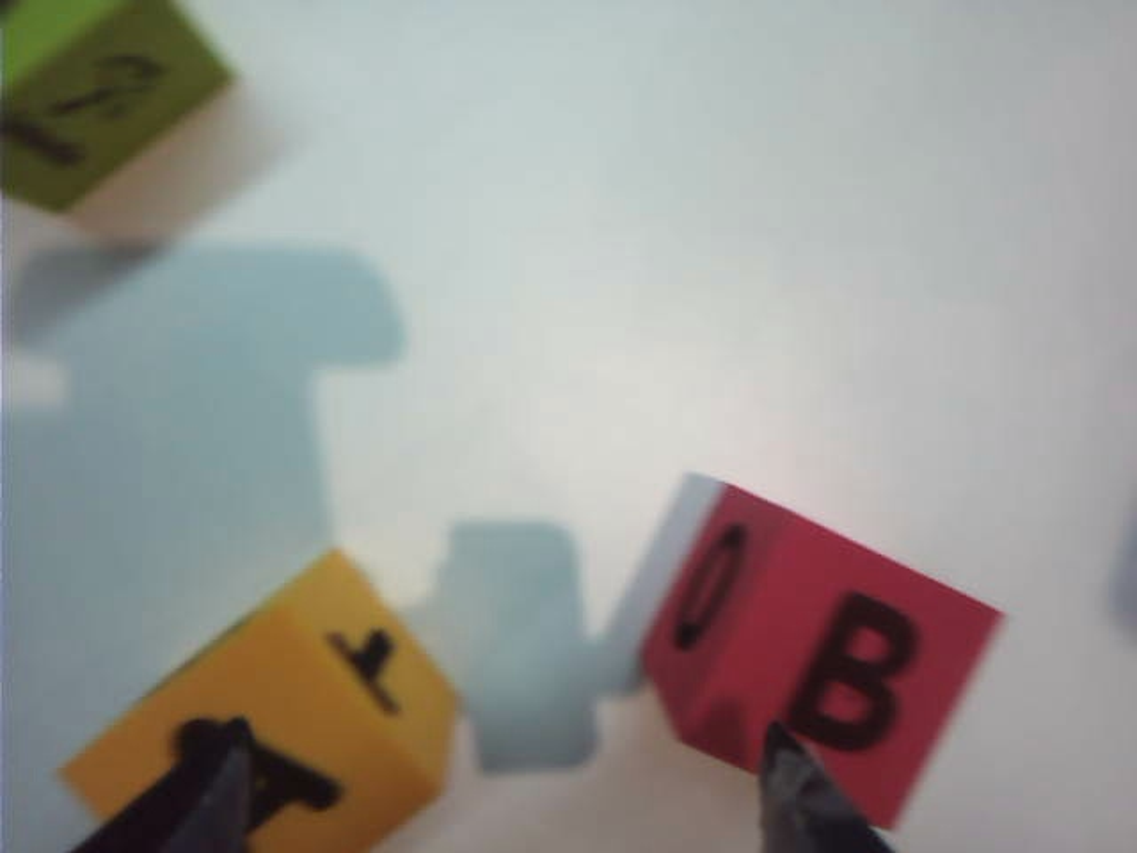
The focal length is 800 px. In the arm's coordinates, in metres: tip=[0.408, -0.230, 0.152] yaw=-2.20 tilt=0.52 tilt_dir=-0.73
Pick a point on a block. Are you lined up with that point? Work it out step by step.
Block: pixel (349, 709)
Where the gripper would land: (519, 584)
Error right in the image ≈ -0.031 m
Error up in the image ≈ -0.014 m
Image right, in the arm's axes = (cos(yaw), sin(yaw)) = (cos(-2.20), sin(-2.20)) = (-0.589, -0.808)
Image up, in the arm's axes = (-sin(yaw), cos(yaw)) = (0.808, -0.589)
Move = error right * image right + error up * image up = -0.031 * (-0.589, -0.808) + (-0.014) * (0.808, -0.589) = (0.007, 0.033) m
New position = tip + move = (0.408, -0.230) + (0.007, 0.033) = (0.415, -0.197) m
Length of the move = sqrt(0.007^2 + 0.033^2) = 0.034 m
Lined up (within 0.02 m)? 0.034 >= 0.02, so no
